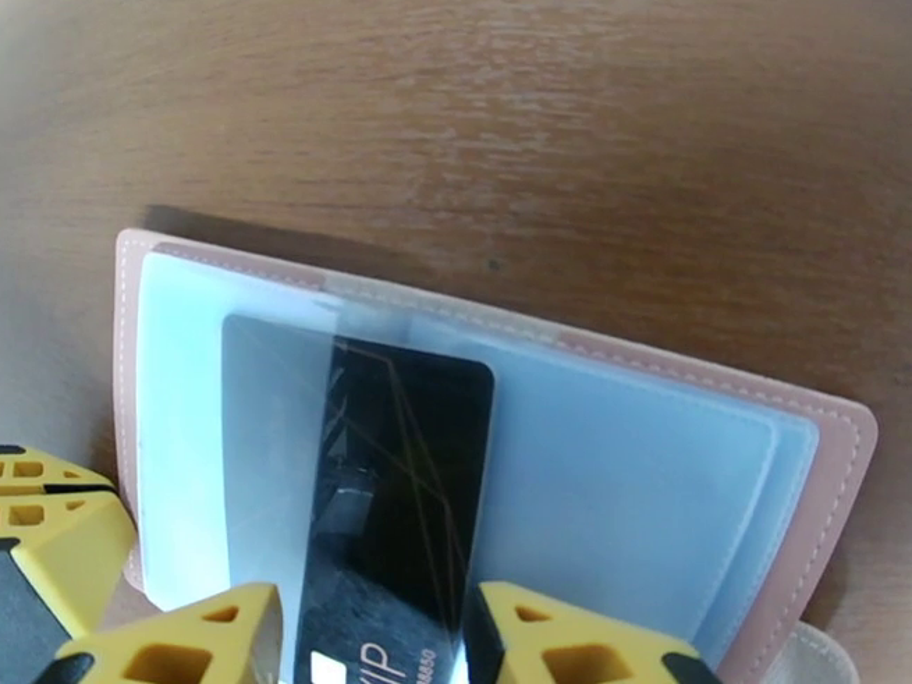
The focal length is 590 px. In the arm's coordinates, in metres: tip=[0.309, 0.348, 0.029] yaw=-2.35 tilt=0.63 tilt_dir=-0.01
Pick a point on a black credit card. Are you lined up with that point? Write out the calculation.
Black credit card: at (407, 463)
Spot straight below the gripper: (428, 570)
Error right in the picture ≈ -0.005 m
Error up in the picture ≈ 0.021 m
Picture right, in the arm's axes = (cos(yaw), sin(yaw)) = (cos(-2.35), sin(-2.35)) = (-0.703, -0.711)
Picture up, in the arm's axes = (-sin(yaw), cos(yaw)) = (0.711, -0.703)
Move = error right · picture right + error up · picture up = -0.005 · (-0.703, -0.711) + 0.021 · (0.711, -0.703) = (0.018, -0.011) m
New position = tip + move = (0.309, 0.348) + (0.018, -0.011) = (0.327, 0.337) m
Length of the move = √(0.018² + (-0.011)²) = 0.021 m
Lined up (within 0.02 m)? 0.021 ≥ 0.02, so no
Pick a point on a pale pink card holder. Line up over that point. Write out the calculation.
Pale pink card holder: at (823, 435)
Spot straight below the gripper: (428, 570)
Error right in the picture ≈ 0.067 m
Error up in the picture ≈ 0.026 m
Picture right, in the arm's axes = (cos(yaw), sin(yaw)) = (cos(-2.35), sin(-2.35)) = (-0.703, -0.711)
Picture up, in the arm's axes = (-sin(yaw), cos(yaw)) = (0.711, -0.703)
Move = error right · picture right + error up · picture up = 0.067 · (-0.703, -0.711) + 0.026 · (0.711, -0.703) = (-0.029, -0.066) m
New position = tip + move = (0.309, 0.348) + (-0.029, -0.066) = (0.280, 0.282) m
Length of the move = √((-0.029)² + (-0.066)²) = 0.072 m
Lined up already (within 0.02 m)? 0.072 ≥ 0.02, so no
